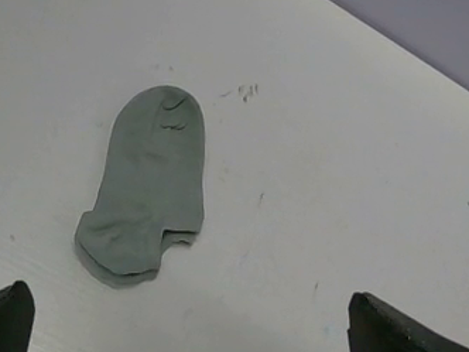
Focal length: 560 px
**How far laterally do the gripper fingers have to travel to be aligned with the grey sock located at (149, 208)?
A) left by 4.3 cm B) right by 4.3 cm**
A)

**How far ahead of your fingertips is the grey sock located at (149, 208), counting only the way the gripper faces?
A) 9.6 cm B) 19.4 cm**
B)

